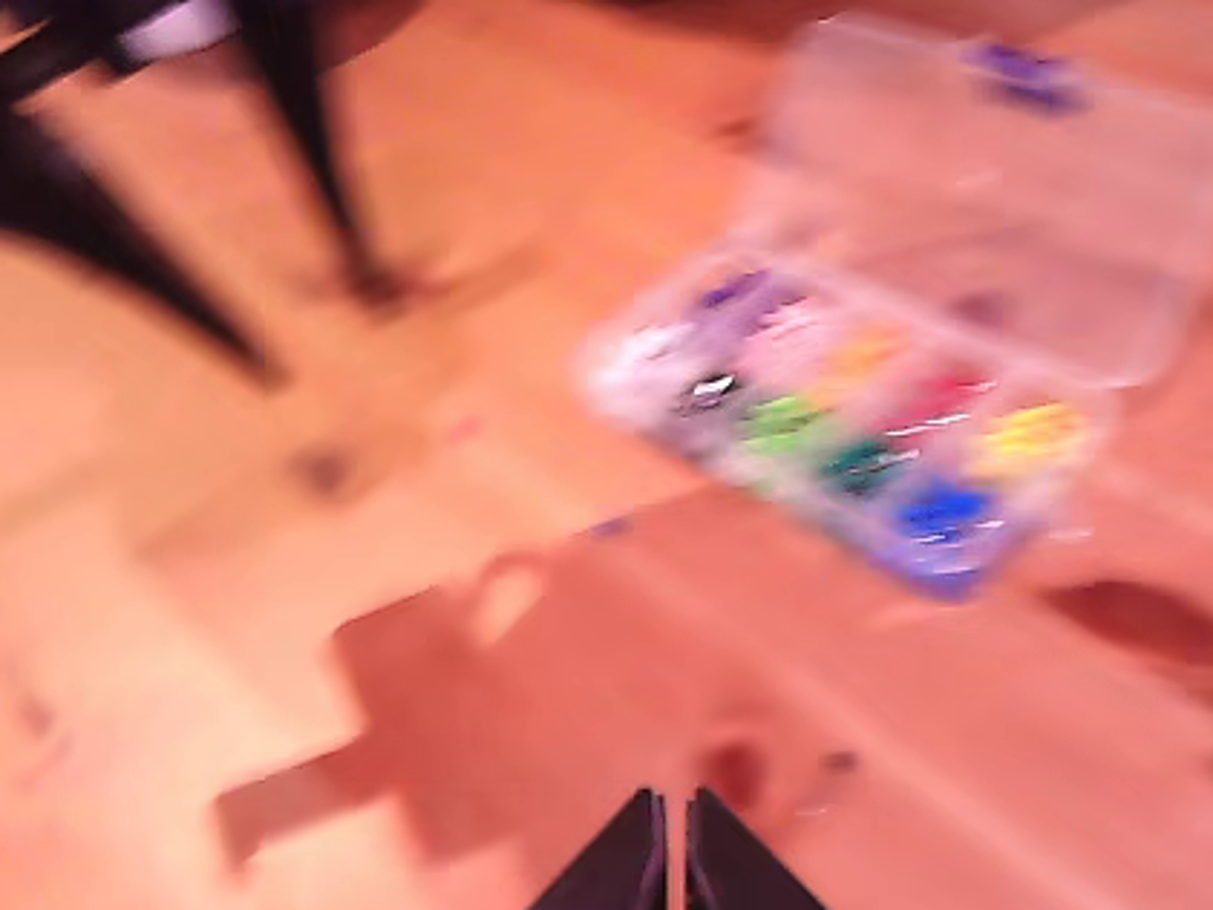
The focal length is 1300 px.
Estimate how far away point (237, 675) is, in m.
0.32
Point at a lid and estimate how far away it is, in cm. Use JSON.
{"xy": [1041, 203], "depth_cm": 37.6}
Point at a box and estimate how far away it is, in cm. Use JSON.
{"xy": [975, 240], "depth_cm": 37.1}
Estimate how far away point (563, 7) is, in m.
0.52
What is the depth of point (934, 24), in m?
0.45
